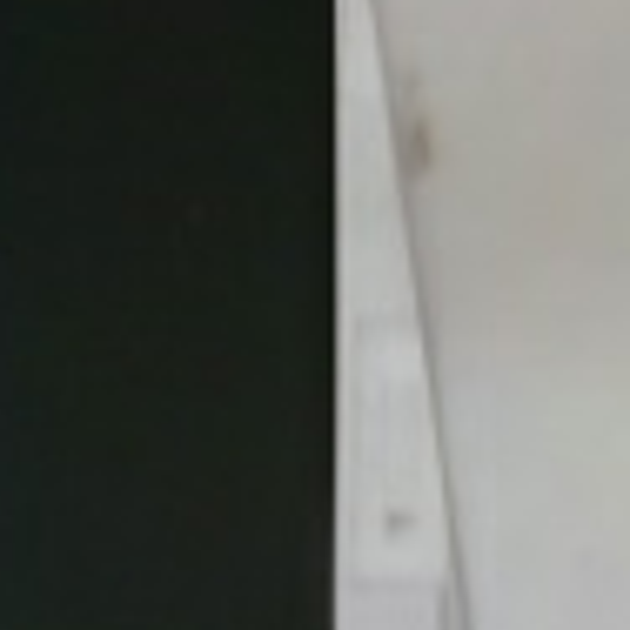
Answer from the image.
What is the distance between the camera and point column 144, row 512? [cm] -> 28.0
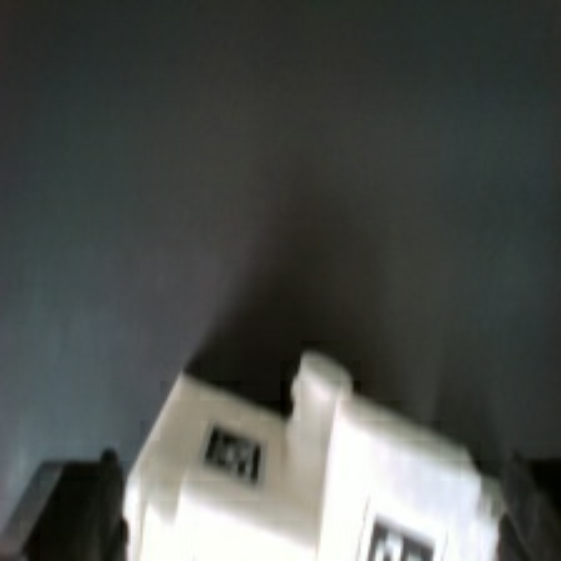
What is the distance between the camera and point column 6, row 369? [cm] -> 18.1
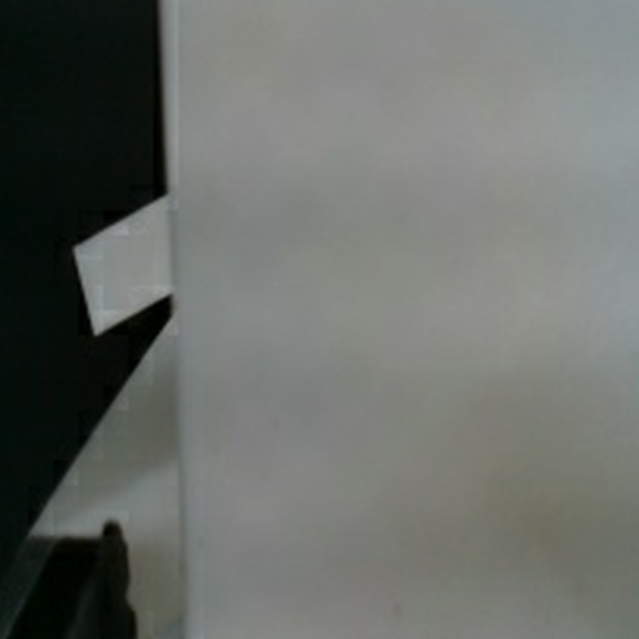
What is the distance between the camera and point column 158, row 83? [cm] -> 20.8
